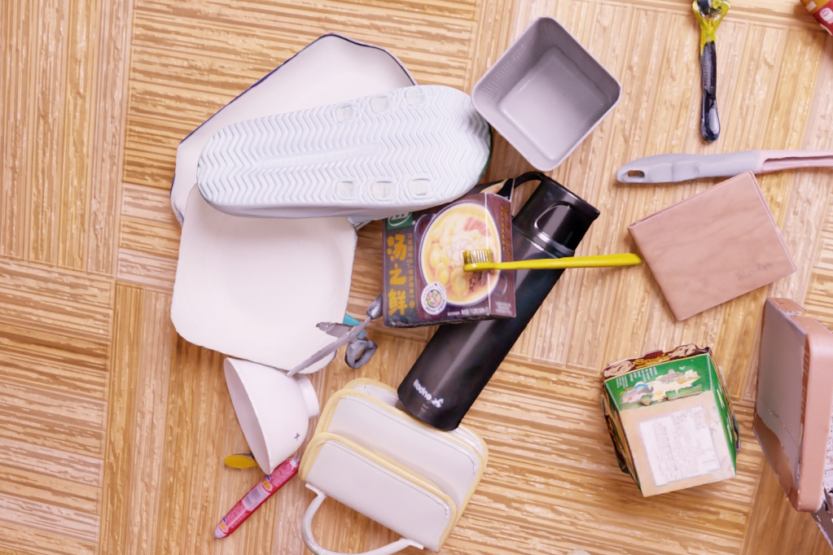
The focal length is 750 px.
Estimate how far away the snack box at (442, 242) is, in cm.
64.9
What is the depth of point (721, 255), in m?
0.642
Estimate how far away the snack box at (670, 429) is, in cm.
65.6
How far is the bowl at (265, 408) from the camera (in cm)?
72.1
